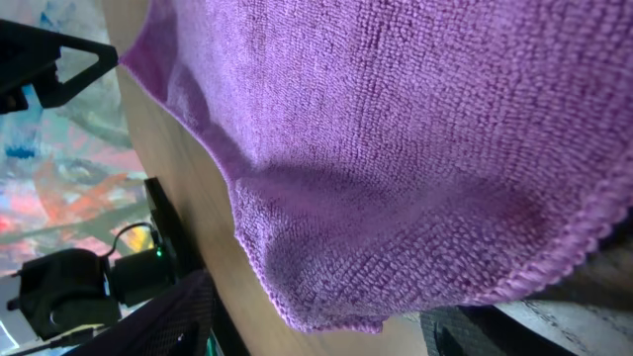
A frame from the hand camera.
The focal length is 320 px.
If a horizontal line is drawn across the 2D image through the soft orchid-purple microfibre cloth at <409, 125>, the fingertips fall below it.
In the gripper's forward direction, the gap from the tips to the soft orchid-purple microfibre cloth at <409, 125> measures 1.1cm.
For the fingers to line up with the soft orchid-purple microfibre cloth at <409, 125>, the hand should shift 2.6cm right.
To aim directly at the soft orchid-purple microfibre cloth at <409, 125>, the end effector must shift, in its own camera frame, up.
